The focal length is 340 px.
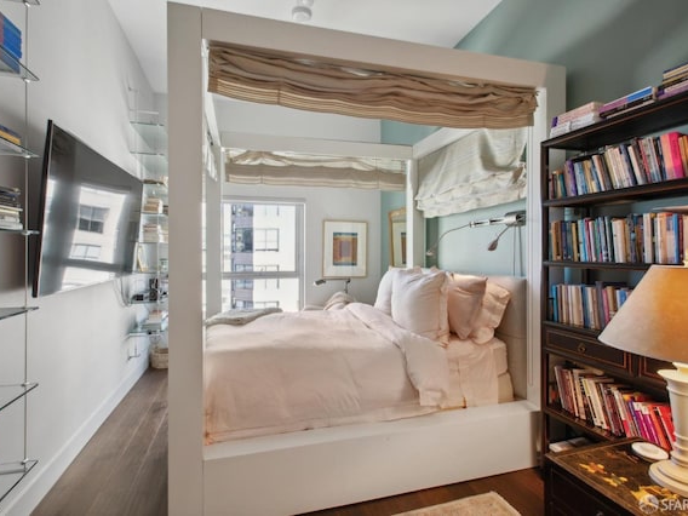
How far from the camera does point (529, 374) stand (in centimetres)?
214

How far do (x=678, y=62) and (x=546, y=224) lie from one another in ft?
2.86

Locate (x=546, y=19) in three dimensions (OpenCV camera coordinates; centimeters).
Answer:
(132, -156, 228)

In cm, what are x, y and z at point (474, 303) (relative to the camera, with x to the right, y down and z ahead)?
(81, 29, 218)

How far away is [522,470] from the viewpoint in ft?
6.70

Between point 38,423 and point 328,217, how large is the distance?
3.56 metres

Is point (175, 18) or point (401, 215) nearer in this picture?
point (175, 18)

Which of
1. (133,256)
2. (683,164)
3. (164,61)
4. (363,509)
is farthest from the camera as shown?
(164,61)

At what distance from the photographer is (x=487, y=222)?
268 cm

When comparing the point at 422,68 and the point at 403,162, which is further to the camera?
the point at 403,162

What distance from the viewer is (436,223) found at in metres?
3.55

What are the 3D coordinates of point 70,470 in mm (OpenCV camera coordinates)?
(-1622, 1260, 1972)

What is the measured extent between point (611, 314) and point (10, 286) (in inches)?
110

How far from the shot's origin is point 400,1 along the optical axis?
8.41 ft

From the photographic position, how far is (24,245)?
64.6 inches

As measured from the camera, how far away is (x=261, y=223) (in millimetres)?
4601

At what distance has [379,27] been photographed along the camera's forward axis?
9.37 ft

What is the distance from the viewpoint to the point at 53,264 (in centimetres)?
176

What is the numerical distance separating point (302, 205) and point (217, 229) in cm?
116

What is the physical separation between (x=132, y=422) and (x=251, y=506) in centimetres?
151

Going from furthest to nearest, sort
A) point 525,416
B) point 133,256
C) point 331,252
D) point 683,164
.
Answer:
point 331,252
point 133,256
point 525,416
point 683,164

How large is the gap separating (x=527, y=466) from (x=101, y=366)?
3.01m

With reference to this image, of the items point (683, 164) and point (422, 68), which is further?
point (422, 68)
